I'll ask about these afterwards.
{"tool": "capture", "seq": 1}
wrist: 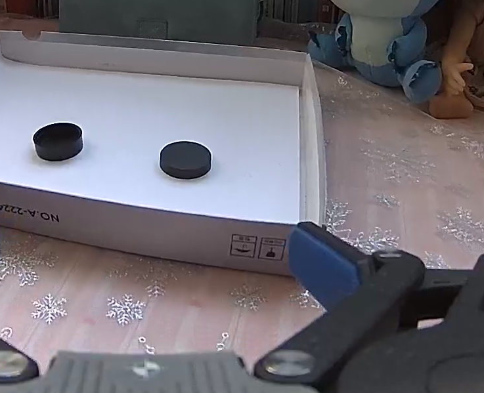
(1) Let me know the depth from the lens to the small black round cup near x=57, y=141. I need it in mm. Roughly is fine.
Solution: approximately 307 mm
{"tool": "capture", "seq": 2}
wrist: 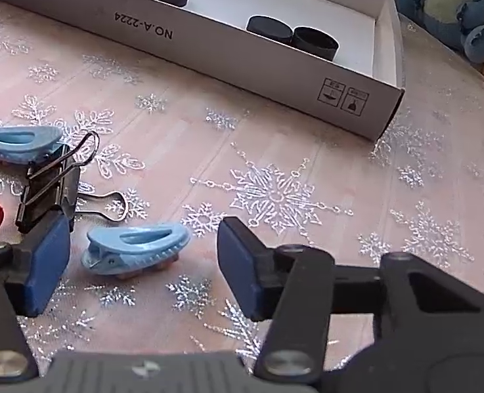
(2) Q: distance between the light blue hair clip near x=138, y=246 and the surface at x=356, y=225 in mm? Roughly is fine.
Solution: approximately 105 mm
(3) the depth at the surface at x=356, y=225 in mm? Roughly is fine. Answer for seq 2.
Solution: approximately 222 mm
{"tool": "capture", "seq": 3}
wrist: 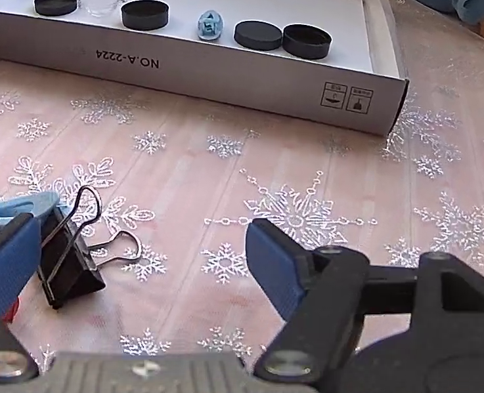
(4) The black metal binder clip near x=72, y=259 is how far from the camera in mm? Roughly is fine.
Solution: approximately 161 mm
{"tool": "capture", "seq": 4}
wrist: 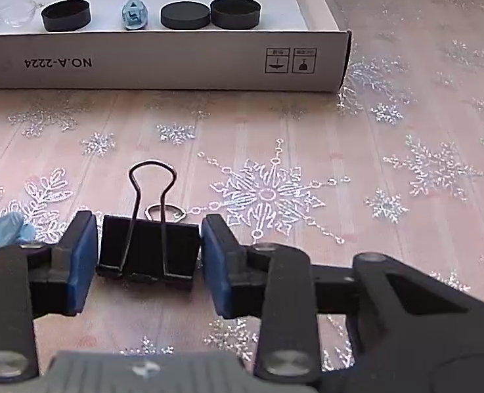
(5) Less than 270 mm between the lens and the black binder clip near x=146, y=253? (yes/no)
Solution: yes
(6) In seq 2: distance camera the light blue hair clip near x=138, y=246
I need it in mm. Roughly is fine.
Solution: approximately 163 mm
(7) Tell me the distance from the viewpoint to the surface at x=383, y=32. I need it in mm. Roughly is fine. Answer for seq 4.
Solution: approximately 320 mm
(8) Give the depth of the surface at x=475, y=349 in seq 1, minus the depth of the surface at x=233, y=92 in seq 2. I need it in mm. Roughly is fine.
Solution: -206 mm
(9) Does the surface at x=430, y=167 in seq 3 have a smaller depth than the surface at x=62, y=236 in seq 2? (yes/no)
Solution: no
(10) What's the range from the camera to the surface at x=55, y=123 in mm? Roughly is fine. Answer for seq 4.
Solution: approximately 227 mm
